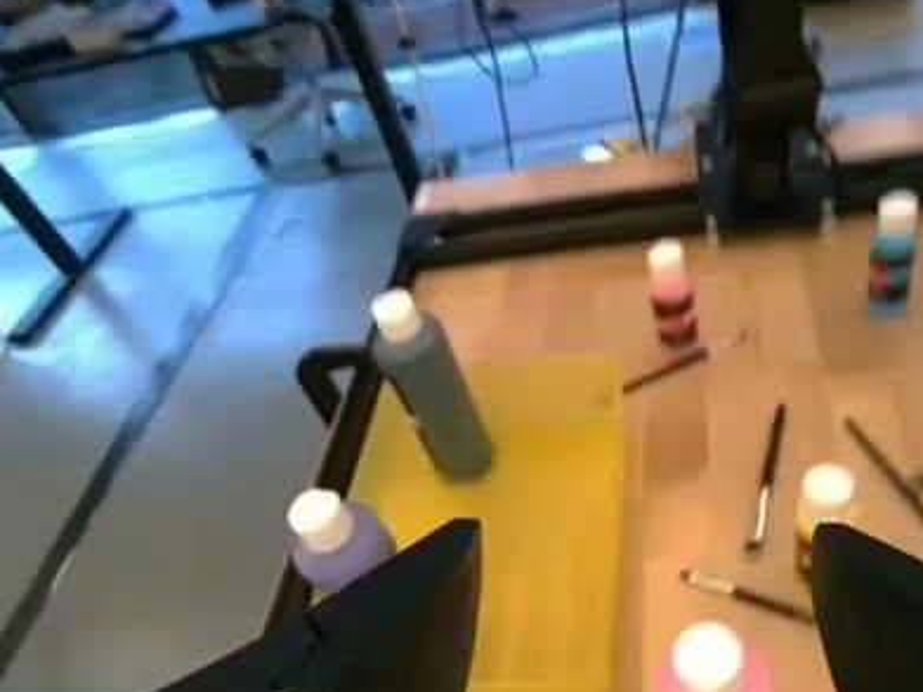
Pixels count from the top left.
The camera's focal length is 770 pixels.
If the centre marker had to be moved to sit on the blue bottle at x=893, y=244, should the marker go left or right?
Right

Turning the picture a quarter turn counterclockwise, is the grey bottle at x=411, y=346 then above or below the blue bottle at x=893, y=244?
Below

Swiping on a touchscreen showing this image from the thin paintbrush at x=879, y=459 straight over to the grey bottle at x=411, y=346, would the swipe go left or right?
Left

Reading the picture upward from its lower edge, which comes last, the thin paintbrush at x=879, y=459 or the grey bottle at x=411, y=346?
The grey bottle

